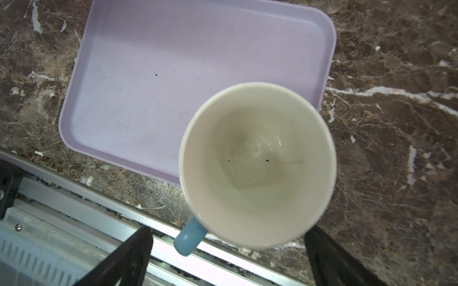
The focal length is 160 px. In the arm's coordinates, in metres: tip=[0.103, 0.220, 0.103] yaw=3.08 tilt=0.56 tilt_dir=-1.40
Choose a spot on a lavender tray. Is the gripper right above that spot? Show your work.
Lavender tray: pixel (149, 86)
Going straight down, the gripper lands at: (225, 234)
Gap right in the image: about -0.113 m
Gap up in the image: about 0.127 m
Image right, in the arm's axes = (cos(yaw), sin(yaw)) = (cos(3.08), sin(3.08)) = (-0.998, 0.062)
Image up, in the arm's axes = (-sin(yaw), cos(yaw)) = (-0.062, -0.998)
Move = gap right * image right + gap up * image up = -0.113 * (-0.998, 0.062) + 0.127 * (-0.062, -0.998) = (0.105, -0.134) m
Goal = tip + move = (0.103, 0.220) + (0.105, -0.134) = (0.208, 0.086) m
Length of the move = sqrt(0.105^2 + (-0.134)^2) = 0.170 m
Lined up (within 0.02 m)? 0.170 >= 0.02, so no
